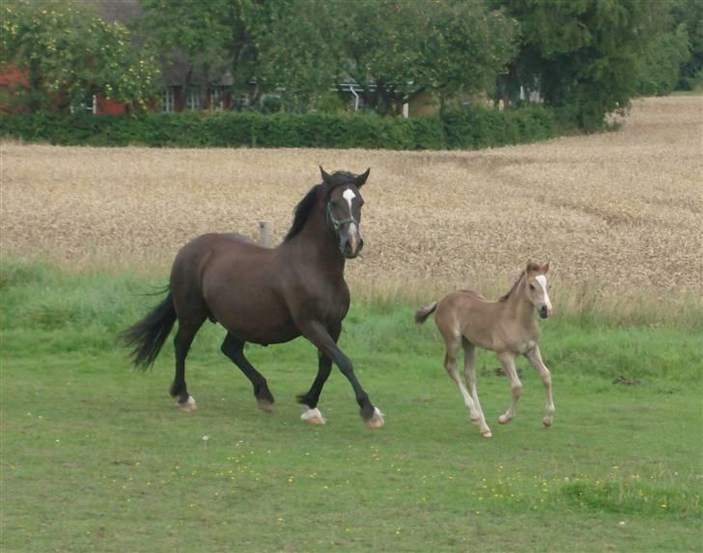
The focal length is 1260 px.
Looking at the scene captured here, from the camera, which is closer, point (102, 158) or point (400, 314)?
point (400, 314)

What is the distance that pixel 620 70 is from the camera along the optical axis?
2881 inches

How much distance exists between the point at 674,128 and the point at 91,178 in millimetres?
44265

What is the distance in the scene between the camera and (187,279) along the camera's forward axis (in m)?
12.6

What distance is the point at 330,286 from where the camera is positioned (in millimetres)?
11547

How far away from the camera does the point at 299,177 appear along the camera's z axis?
41906 mm

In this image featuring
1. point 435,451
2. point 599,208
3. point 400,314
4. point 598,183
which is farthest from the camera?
point 598,183

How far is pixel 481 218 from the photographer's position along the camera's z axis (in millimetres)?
28922

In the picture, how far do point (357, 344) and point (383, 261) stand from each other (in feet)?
20.7

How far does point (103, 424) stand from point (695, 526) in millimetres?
5653

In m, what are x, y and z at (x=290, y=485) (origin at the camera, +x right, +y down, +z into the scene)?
(-0.45, 1.52, 9.16)

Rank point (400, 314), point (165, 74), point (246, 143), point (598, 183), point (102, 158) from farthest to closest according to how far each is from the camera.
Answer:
point (165, 74), point (246, 143), point (102, 158), point (598, 183), point (400, 314)

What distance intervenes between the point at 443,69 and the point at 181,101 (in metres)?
17.2

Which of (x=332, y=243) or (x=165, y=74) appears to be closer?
(x=332, y=243)

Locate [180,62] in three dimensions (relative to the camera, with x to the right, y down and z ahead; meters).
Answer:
(-9.49, -11.88, 69.81)

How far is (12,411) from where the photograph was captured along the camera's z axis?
39.4ft

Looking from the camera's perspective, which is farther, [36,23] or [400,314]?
[36,23]

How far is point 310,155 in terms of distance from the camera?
50844 millimetres

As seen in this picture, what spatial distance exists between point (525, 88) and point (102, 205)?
162 ft

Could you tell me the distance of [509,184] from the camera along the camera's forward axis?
3991 cm

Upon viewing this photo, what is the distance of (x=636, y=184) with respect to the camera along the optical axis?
38688mm

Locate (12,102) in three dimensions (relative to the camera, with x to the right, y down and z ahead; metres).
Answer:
(-16.61, -8.51, 61.69)

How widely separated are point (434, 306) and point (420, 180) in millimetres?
29665
